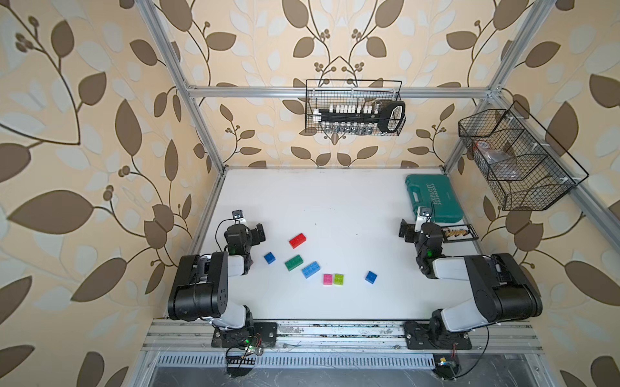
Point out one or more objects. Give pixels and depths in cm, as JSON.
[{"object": "aluminium base rail", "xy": [297, 338], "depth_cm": 76.2}, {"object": "horizontal aluminium frame bar", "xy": [187, 93], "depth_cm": 93.4}, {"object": "black socket set holder", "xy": [387, 116], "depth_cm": 84.9}, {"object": "plastic bag in basket", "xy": [502, 165], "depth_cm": 71.3}, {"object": "aluminium frame post", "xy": [538, 14], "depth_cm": 72.3}]
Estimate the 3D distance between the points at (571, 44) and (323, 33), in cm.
71.0
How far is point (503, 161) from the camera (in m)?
0.703
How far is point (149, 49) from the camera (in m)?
0.777
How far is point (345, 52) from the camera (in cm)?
83.5
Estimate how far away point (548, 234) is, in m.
0.718
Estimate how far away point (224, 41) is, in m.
0.814
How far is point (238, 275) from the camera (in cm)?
66.6
